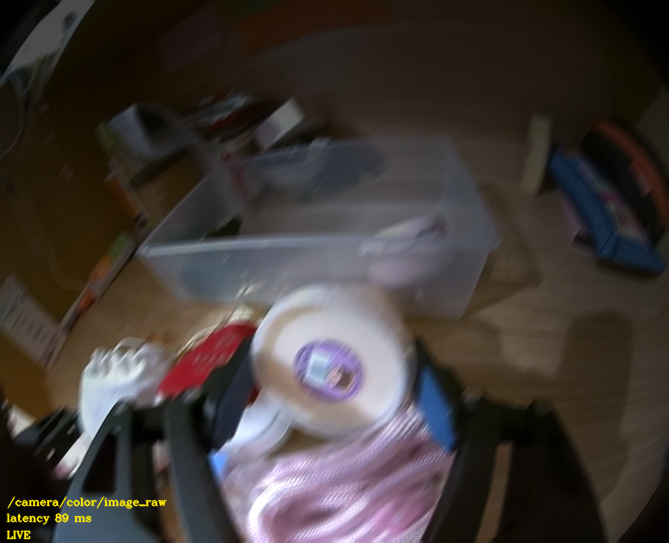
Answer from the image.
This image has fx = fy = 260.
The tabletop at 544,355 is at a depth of 125 mm.
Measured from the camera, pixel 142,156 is 274 mm away.
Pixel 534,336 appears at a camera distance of 137 mm.
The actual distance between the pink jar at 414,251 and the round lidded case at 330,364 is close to 70 mm.
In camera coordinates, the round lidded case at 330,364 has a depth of 98 mm.
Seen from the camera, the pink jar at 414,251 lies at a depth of 126 mm.
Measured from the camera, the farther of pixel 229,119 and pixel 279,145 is pixel 279,145.
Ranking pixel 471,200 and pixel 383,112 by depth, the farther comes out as pixel 383,112.
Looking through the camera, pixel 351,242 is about 128 mm away.
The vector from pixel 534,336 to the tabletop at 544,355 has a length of 16 mm.
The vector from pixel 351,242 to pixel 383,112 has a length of 260 mm.
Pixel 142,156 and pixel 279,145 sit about 212 mm from each other.
